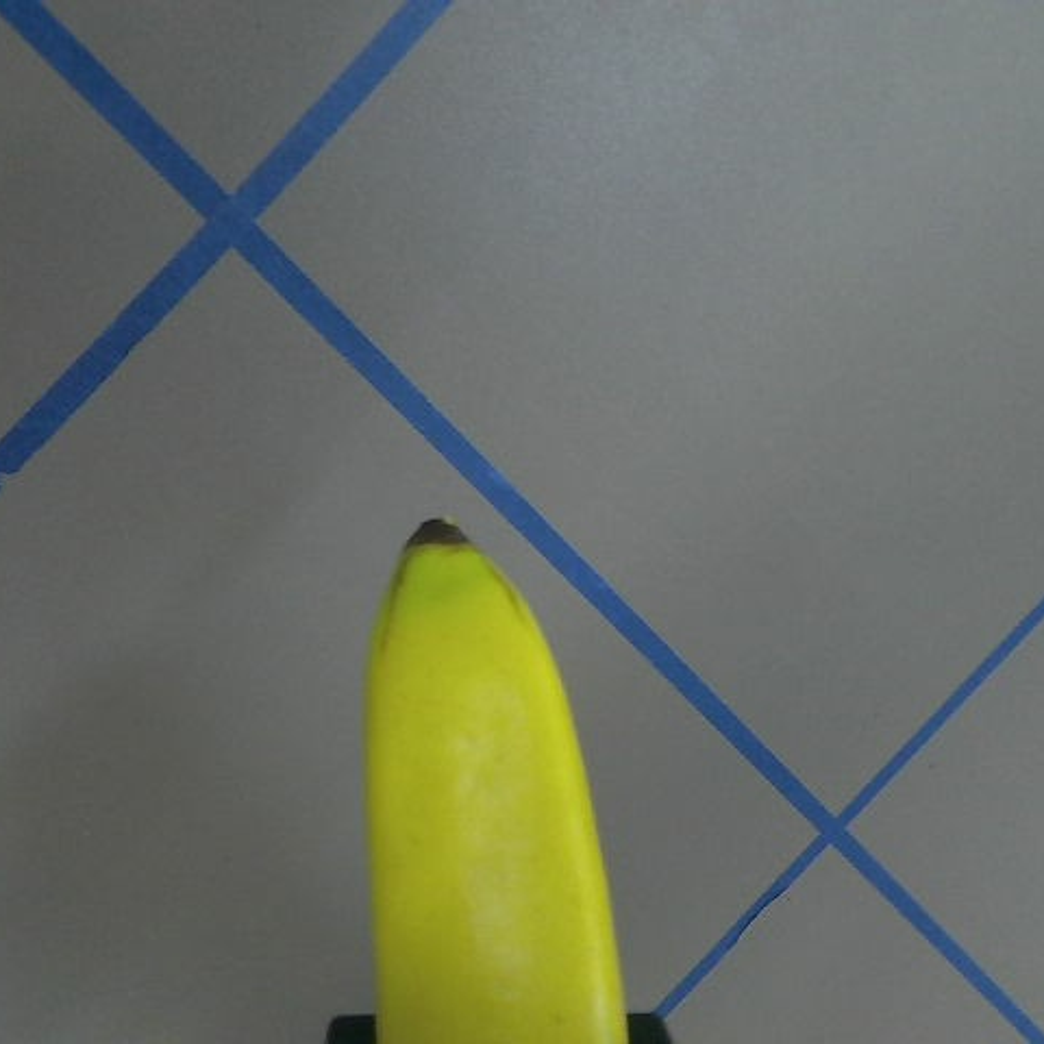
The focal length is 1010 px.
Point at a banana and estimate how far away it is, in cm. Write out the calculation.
Pixel: (490, 881)
Edge pixels: (368, 788), (586, 779)
Span in pixels = sqrt((586 - 368)^2 + (788 - 779)^2) = 218 px
Actual span ≈ 3.3 cm
Depth = focal length * actual span / span in pixels = 1010 * 3.3 / 218 = 15.3 cm
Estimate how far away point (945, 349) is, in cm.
41.2
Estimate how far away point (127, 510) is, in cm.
32.2
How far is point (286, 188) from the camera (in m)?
0.306
